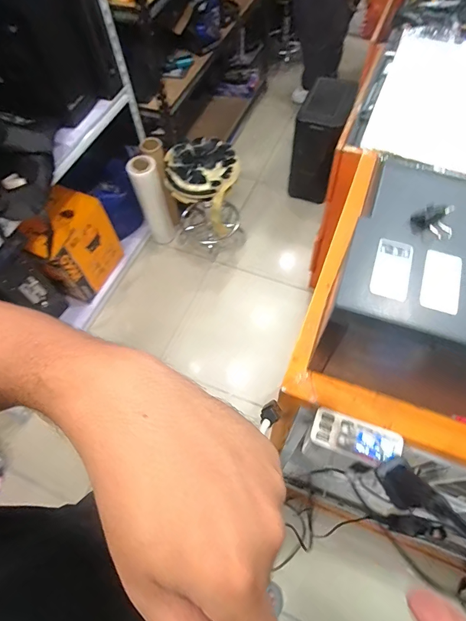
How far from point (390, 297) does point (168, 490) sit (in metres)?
0.218

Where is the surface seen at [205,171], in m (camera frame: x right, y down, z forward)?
(-0.117, -0.598, 1.601)

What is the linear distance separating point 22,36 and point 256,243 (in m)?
1.214

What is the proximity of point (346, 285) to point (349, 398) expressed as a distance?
0.158 meters

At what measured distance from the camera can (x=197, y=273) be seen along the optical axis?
75.35 inches

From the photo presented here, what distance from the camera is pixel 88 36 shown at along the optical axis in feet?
4.369

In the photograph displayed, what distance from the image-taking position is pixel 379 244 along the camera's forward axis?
30.5cm

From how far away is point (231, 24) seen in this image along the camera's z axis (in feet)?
6.227

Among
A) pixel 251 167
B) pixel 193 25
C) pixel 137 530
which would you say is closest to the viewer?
pixel 137 530

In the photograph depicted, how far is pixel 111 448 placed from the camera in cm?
15.2

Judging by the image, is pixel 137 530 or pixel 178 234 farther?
pixel 178 234

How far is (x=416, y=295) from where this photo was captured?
283 millimetres

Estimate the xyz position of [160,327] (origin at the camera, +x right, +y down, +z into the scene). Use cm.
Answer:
(-34.2, 8.5, 174.4)

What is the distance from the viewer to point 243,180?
221.3 cm

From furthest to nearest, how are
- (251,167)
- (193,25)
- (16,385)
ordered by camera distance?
1. (251,167)
2. (193,25)
3. (16,385)

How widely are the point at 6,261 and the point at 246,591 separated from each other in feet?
4.926

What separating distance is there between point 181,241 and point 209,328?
1.835 feet

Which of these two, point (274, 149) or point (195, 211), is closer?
point (195, 211)

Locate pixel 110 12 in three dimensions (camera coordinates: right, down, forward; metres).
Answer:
(-0.416, -1.014, 1.280)

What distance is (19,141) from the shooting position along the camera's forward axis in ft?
3.927

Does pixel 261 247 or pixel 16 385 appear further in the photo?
pixel 261 247

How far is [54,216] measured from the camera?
153.4 centimetres

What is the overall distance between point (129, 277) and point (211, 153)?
0.742m
